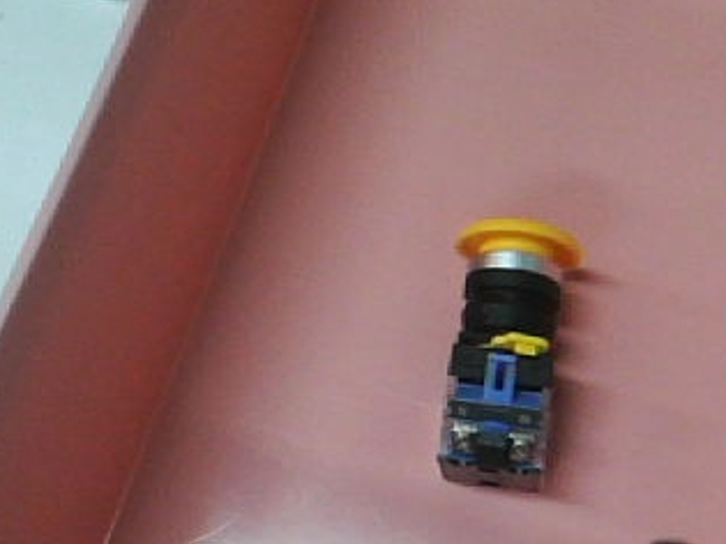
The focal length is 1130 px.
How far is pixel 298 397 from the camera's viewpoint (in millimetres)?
352

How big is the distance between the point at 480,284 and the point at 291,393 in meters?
0.07

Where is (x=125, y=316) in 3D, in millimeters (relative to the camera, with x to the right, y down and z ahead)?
(-66, 13, 318)

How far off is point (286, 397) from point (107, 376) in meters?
0.06

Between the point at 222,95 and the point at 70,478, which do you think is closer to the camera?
the point at 70,478

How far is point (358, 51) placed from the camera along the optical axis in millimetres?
397

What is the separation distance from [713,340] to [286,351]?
13.3 cm

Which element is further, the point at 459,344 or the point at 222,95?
the point at 222,95

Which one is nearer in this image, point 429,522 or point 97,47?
point 429,522

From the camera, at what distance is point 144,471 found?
13.63 inches

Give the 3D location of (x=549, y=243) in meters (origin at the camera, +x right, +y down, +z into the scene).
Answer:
(0.055, -0.008, 0.330)

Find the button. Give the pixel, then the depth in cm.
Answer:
(503, 363), 31.5 cm

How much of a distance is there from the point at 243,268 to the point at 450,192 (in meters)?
0.07

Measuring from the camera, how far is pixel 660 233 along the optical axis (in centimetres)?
36.2

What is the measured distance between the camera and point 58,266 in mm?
280

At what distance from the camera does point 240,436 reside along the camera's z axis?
34.9 cm

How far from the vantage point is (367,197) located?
377mm

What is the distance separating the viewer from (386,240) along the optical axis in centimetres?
37.0
